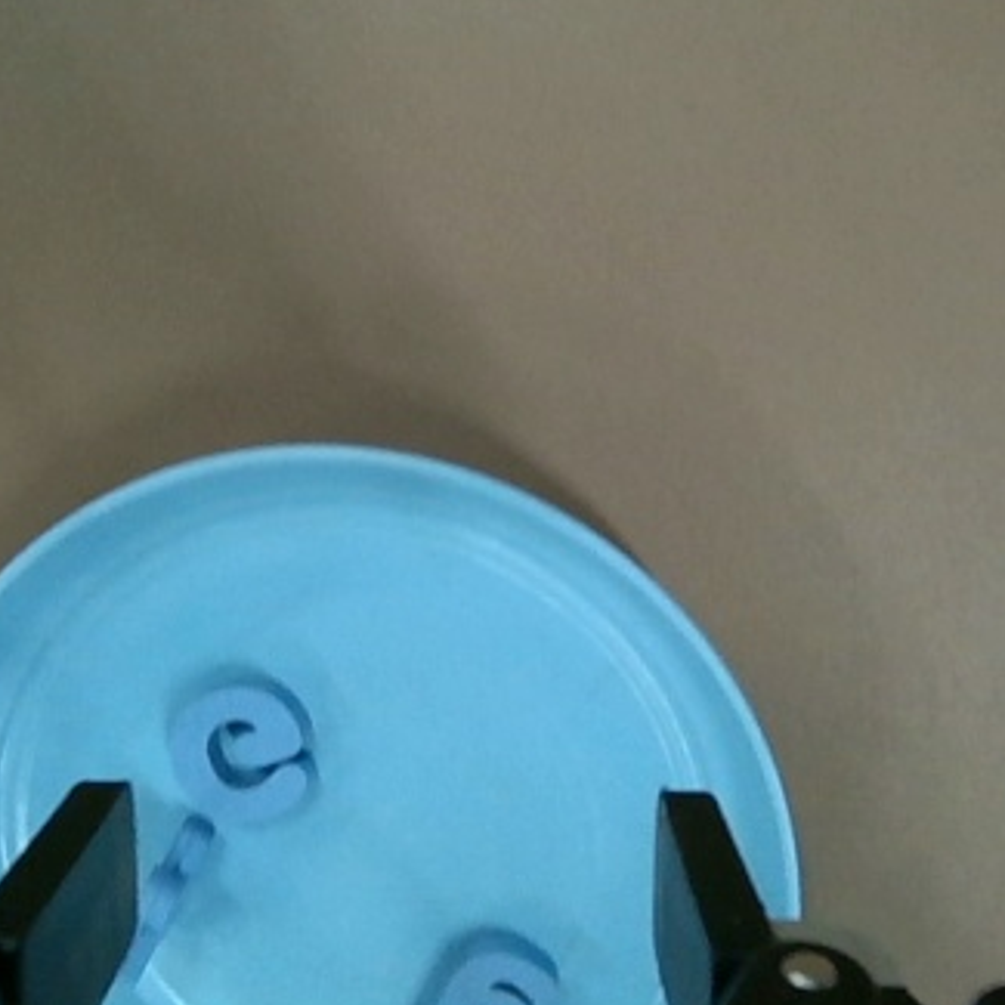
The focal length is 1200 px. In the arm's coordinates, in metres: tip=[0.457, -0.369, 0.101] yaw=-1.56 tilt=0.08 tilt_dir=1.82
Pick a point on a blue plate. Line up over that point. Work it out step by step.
Blue plate: at (505, 691)
Spot straight below the gripper: (458, 650)
Offset right in the picture ≈ 0.010 m
Offset up in the picture ≈ -0.009 m
Picture right, in the arm's axes = (cos(yaw), sin(yaw)) = (cos(-1.56), sin(-1.56)) = (0.011, -1.000)
Picture up, in the arm's axes = (-sin(yaw), cos(yaw)) = (1.000, 0.011)
Move = offset right × picture right + offset up × picture up = 0.010 × (0.011, -1.000) + (-0.009) × (1.000, 0.011) = (-0.009, -0.010) m
New position = tip + move = (0.457, -0.369) + (-0.009, -0.010) = (0.448, -0.379) m
Length of the move = √((-0.009)² + (-0.010)²) = 0.013 m
Lined up before the move (within 0.02 m)? 0.013 < 0.02, so yes
